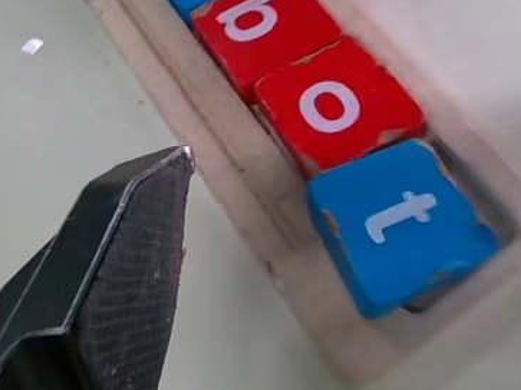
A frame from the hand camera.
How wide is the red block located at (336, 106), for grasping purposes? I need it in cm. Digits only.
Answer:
3.0
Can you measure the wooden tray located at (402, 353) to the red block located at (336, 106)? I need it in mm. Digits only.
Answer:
55
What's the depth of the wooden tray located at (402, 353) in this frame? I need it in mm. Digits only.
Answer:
115
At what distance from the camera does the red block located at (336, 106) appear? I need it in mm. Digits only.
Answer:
131
